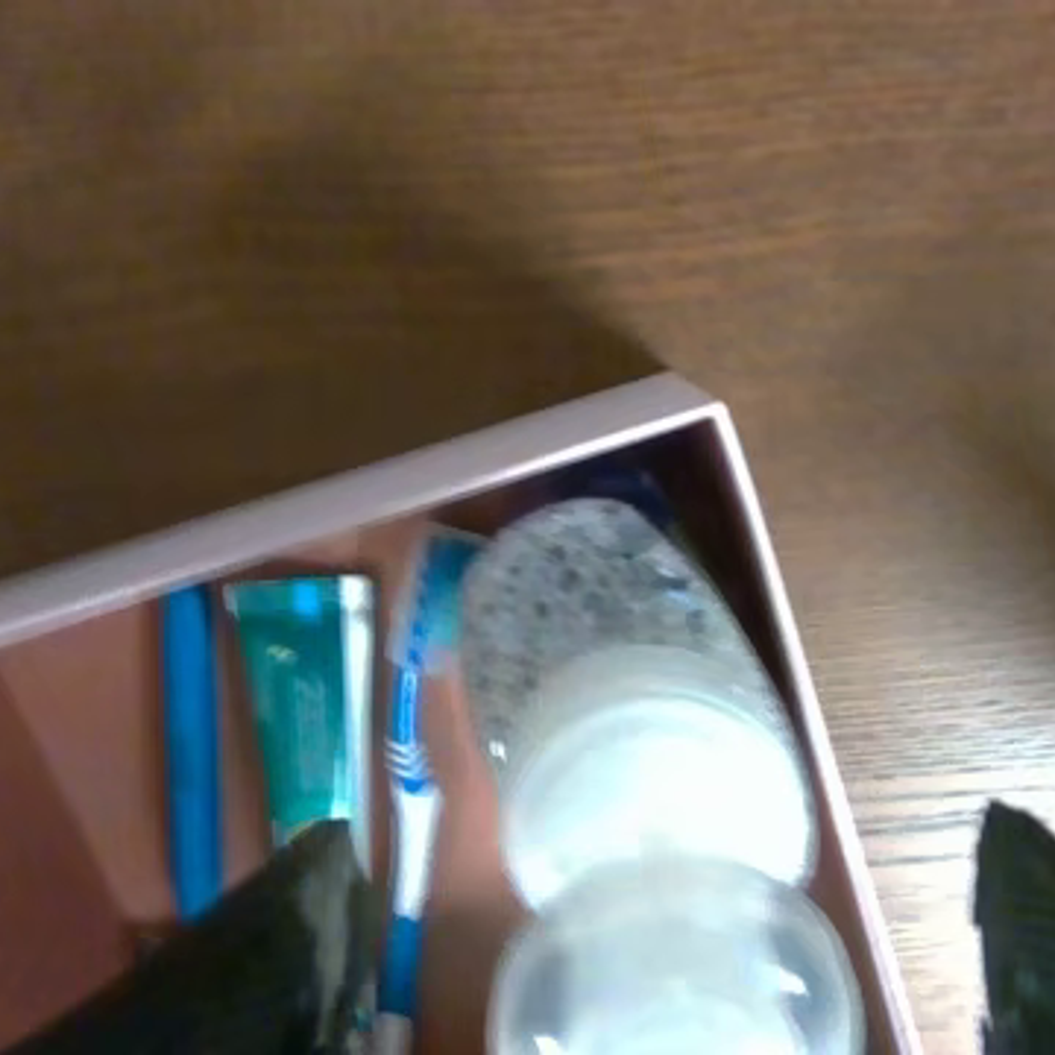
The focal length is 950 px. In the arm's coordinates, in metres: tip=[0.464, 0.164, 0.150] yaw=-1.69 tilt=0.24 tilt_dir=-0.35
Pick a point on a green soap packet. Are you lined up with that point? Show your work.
Green soap packet: at (303, 616)
Going straight down, the gripper lands at: (628, 873)
Gap right in the picture ≈ -0.075 m
Gap up in the picture ≈ -0.017 m (as if seen from straight overhead; perspective puts the point's pixel above the landing spot)
Picture right, in the arm's axes = (cos(yaw), sin(yaw)) = (cos(-1.69), sin(-1.69)) = (-0.119, -0.993)
Picture up, in the arm's axes = (-sin(yaw), cos(yaw)) = (0.993, -0.119)
Move = gap right * picture right + gap up * picture up = -0.075 * (-0.119, -0.993) + (-0.017) * (0.993, -0.119) = (-0.008, 0.076) m
Target = tip + move = (0.464, 0.164) + (-0.008, 0.076) = (0.456, 0.240) m
Length of the move = sqrt((-0.008)^2 + 0.076^2) = 0.076 m
Lined up (within 0.02 m)? 0.076 >= 0.02, so no
